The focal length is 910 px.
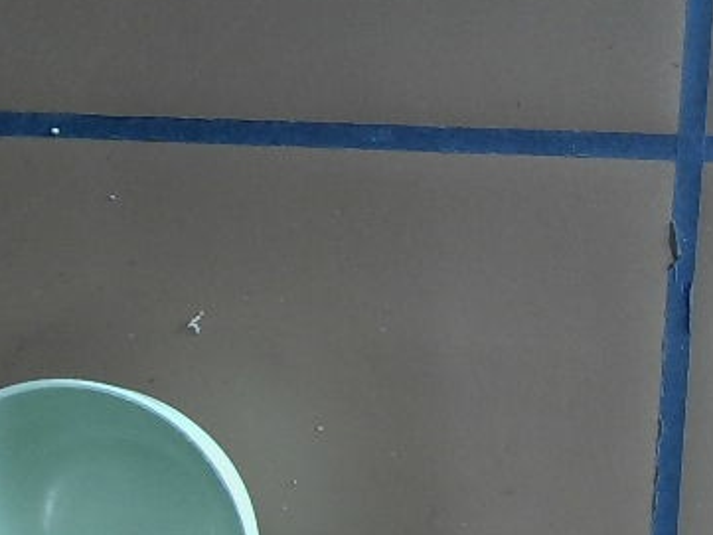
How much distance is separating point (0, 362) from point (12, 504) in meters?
0.06

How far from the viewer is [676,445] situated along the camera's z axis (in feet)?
1.13

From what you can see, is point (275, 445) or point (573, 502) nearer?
point (573, 502)

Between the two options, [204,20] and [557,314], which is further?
[204,20]

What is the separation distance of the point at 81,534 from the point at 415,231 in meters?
0.18

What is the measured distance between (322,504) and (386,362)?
64 millimetres

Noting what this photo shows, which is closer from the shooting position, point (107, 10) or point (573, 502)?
point (573, 502)

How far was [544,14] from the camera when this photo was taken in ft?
1.16

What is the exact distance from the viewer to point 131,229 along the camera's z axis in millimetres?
383

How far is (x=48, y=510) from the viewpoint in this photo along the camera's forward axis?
14.86 inches

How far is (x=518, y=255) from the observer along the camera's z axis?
355mm

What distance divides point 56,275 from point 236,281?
0.07m

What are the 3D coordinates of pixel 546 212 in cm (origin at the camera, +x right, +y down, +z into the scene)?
(7.4, -2.2, 35.3)

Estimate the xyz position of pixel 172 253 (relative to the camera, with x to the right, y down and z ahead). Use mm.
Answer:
(-73, -5, 380)

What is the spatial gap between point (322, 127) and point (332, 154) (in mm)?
11

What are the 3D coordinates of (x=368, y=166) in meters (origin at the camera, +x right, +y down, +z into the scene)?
(0.005, -0.040, 0.366)

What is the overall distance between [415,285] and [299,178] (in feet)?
0.21

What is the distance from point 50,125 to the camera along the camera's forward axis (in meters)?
0.39

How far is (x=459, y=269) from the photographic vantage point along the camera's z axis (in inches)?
14.15

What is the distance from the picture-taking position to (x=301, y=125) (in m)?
0.37

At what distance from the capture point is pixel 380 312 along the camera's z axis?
36.5 cm
